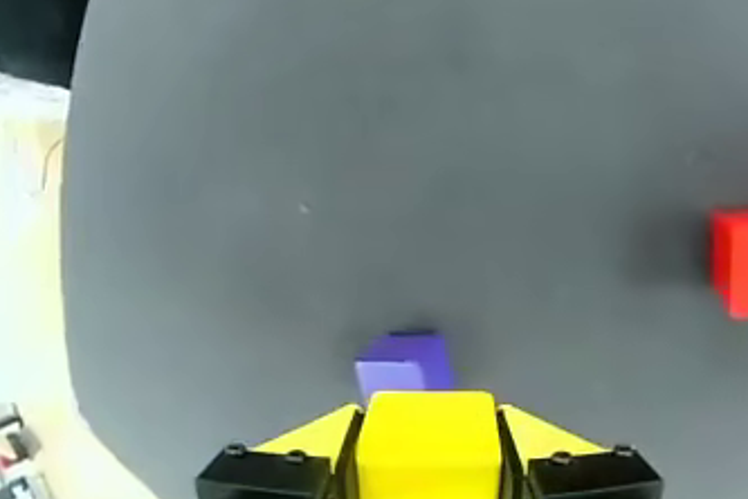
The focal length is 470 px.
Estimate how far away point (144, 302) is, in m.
0.28
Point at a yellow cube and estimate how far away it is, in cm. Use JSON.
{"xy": [427, 452], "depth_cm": 9.2}
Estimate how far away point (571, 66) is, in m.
0.17
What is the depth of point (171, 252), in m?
0.26
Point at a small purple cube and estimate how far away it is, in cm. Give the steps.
Location: (396, 363)
Edges: (356, 370), (447, 358)
Apparent size = √((447 − 356)² + (370 − 358)²) = 92 px
Physical size ≈ 3.8 cm
Depth = focal length × physical size ÷ apparent size = 470 × 3.8 ÷ 92 = 19.4 cm
